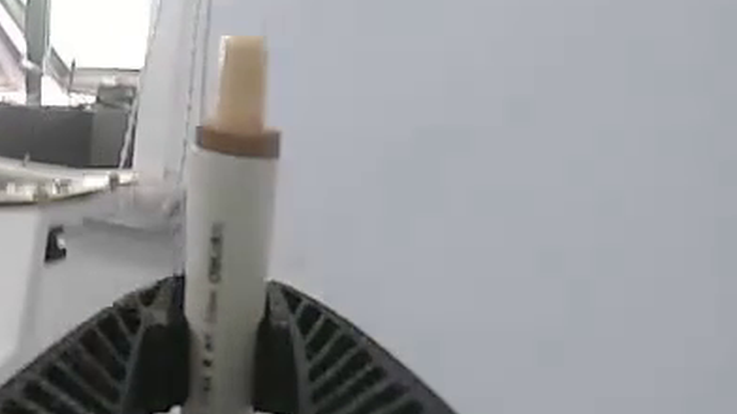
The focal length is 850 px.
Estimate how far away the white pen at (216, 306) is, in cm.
11.8
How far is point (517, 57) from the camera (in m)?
0.466
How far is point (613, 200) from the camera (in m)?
0.423
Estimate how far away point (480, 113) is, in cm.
47.7
